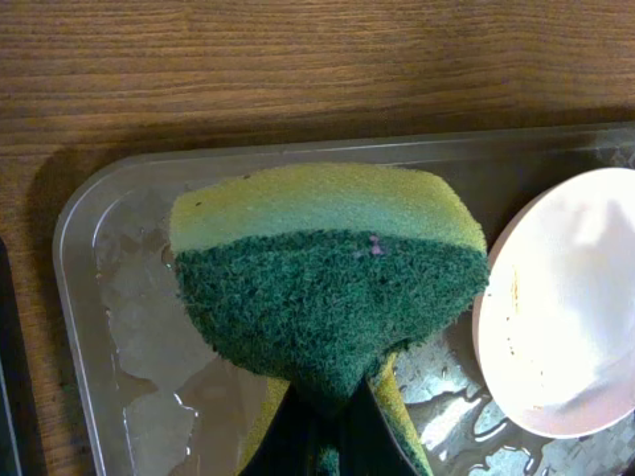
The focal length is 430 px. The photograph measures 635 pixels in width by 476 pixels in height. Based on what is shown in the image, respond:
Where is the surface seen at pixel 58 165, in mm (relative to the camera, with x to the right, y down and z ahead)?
(-124, -35, 210)

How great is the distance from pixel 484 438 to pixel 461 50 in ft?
0.864

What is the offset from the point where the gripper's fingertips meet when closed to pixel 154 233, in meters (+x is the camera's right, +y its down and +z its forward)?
(-0.087, -0.036, 0.130)

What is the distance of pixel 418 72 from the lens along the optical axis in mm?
248

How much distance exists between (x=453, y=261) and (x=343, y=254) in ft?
0.067

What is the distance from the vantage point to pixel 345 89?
239mm

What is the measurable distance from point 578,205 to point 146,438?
0.302 meters

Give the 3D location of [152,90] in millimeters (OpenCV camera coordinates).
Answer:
(-81, -73, 215)

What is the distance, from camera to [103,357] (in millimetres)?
229

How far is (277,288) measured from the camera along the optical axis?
0.233ft

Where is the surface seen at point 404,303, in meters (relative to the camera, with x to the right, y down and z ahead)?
(0.015, 0.012, 0.076)

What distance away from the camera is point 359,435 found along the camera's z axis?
0.211 ft

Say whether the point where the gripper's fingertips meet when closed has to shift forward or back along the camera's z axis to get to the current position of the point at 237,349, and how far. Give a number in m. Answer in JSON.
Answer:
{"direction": "back", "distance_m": 0.019}

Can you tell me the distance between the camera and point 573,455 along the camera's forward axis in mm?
328

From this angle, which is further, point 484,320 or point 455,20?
point 484,320

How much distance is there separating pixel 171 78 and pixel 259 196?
170mm

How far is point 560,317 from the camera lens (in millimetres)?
296

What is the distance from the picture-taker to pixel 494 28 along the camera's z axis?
255mm

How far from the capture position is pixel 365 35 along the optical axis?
0.777 ft

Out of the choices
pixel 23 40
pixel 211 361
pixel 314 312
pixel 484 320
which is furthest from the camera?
pixel 484 320

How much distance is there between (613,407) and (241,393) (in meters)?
0.272

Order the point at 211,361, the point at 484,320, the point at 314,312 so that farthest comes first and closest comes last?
the point at 484,320
the point at 211,361
the point at 314,312

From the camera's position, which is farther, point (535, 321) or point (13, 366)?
point (535, 321)

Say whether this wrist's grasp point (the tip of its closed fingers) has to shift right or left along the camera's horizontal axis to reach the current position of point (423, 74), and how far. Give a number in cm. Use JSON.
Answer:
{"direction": "right", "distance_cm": 6.0}

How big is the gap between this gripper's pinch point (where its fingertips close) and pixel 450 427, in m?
0.238
